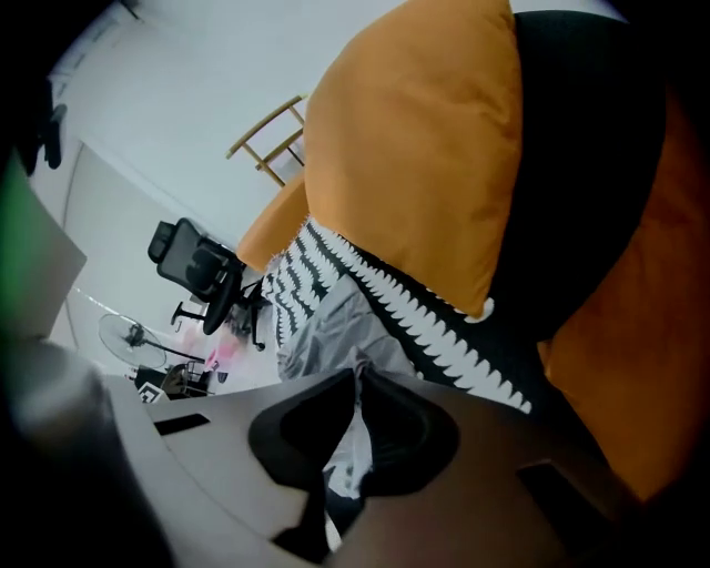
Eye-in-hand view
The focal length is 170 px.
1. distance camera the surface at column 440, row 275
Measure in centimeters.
About 18.4 cm from the camera.
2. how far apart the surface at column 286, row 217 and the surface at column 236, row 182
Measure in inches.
Straight line: 39.5 in.
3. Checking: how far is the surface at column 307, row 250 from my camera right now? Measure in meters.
Close to 0.468 m.
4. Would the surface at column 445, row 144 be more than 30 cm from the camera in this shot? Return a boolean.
False
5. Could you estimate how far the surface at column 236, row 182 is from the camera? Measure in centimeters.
Roughly 102.7 cm.
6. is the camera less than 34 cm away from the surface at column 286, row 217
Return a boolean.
False
